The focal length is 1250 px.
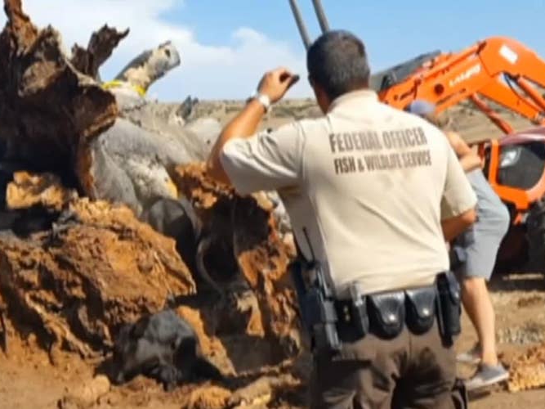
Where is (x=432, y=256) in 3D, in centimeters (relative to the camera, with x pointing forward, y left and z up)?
(400, -51, -17)

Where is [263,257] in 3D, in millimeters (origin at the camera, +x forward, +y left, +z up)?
(8110, 58, -341)

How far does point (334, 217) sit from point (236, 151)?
1.22ft

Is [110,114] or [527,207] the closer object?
[110,114]

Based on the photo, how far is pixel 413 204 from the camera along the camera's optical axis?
397 cm

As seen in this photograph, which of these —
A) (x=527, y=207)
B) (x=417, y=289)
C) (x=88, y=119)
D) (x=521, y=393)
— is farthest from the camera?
(x=527, y=207)

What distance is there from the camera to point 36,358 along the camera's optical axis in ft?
26.7

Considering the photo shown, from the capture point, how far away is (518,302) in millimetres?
10189

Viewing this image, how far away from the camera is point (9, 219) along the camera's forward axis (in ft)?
28.1

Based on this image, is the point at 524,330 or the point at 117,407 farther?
the point at 524,330

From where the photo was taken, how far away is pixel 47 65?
7.96 metres

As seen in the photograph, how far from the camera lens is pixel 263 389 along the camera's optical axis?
22.7 feet

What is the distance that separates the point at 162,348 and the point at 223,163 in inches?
149

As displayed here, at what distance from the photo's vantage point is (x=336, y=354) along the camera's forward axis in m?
3.88

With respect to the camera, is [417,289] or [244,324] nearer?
[417,289]

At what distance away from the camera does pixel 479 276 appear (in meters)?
7.00

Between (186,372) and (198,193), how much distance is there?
1.27m

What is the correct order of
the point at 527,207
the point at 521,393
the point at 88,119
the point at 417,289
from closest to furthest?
1. the point at 417,289
2. the point at 521,393
3. the point at 88,119
4. the point at 527,207

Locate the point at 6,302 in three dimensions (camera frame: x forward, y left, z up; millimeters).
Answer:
(8185, 1735, -638)

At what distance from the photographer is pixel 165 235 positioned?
906 centimetres

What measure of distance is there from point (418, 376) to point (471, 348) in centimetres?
425

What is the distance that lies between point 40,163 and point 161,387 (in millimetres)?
2116

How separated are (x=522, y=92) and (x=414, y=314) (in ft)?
25.6
